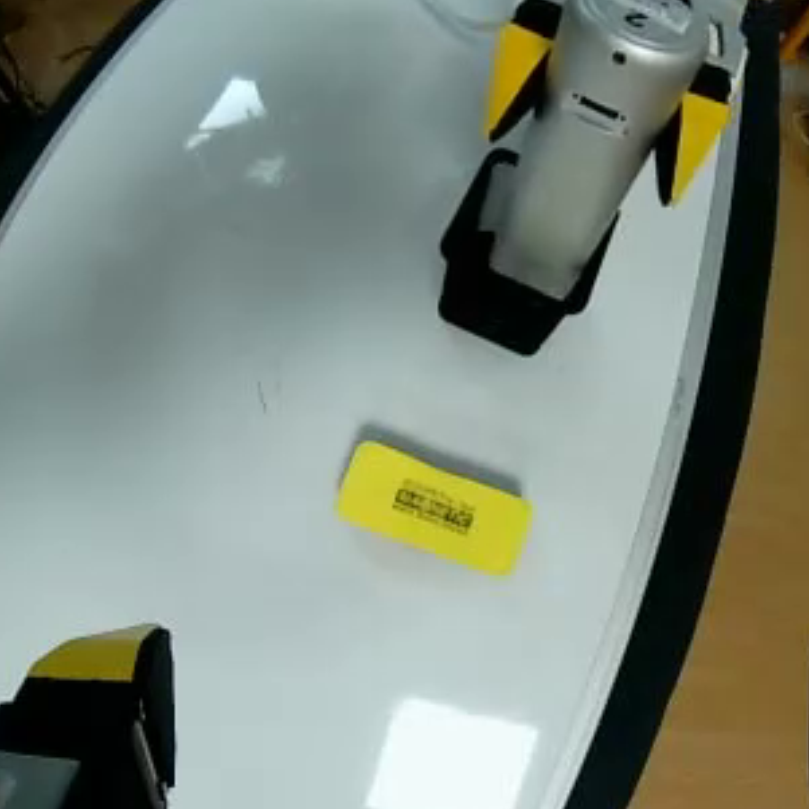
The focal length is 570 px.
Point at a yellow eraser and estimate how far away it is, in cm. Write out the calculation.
Pixel: (399, 495)
Endpoints: (347, 476), (523, 544)
Span in pixels = √((523 − 347)² + (544 − 476)²) = 189 px
Actual span ≈ 10.8 cm
Distance = focal length × actual span ÷ span in pixels = 570 × 10.8 ÷ 189 = 32.6 cm
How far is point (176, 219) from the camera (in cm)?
36.3
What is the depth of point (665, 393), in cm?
38.0
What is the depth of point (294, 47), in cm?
41.0
